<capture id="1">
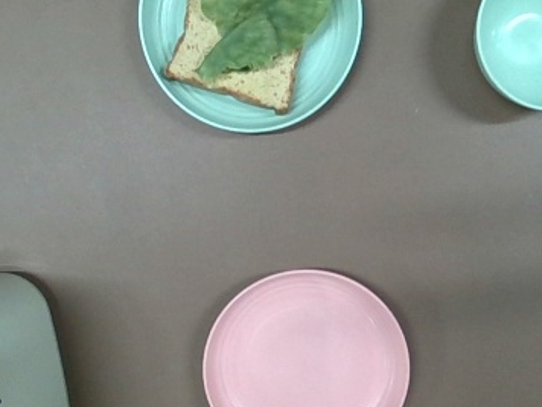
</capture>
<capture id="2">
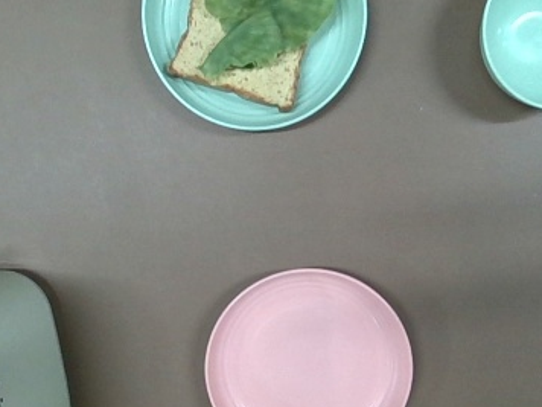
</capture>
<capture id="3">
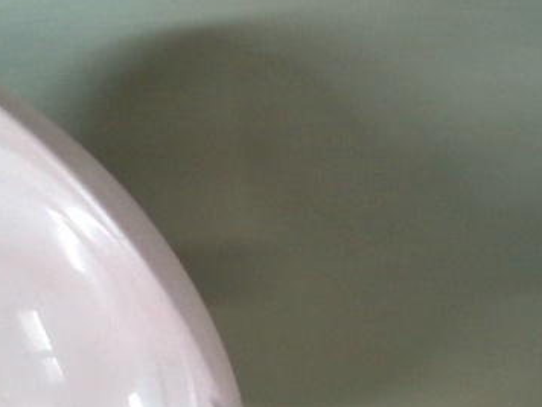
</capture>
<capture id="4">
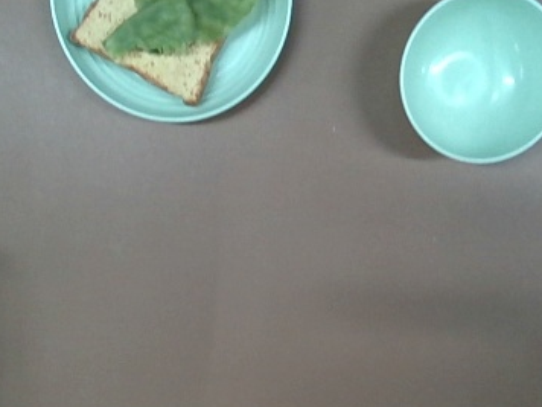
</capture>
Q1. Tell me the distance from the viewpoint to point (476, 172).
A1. Roughly 0.532 metres.

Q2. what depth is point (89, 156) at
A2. Roughly 0.537 metres.

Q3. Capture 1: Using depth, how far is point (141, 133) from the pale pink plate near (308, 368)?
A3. Roughly 0.279 metres.

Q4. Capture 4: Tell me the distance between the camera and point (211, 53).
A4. Roughly 0.507 metres.

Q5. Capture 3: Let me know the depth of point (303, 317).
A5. Roughly 0.294 metres.

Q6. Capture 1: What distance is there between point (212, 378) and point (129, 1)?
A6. Roughly 0.365 metres.

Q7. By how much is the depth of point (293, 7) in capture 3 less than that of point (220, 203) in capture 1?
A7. 0.325 metres.

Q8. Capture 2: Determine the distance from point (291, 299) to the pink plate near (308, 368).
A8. Roughly 0.071 metres.

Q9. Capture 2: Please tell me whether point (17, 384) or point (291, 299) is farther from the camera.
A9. Point (291, 299).

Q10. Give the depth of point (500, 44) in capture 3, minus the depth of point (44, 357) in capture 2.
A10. -0.284 metres.

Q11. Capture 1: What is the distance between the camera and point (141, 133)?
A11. Roughly 0.570 metres.

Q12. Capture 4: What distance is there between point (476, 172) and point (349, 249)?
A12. Roughly 0.132 metres.

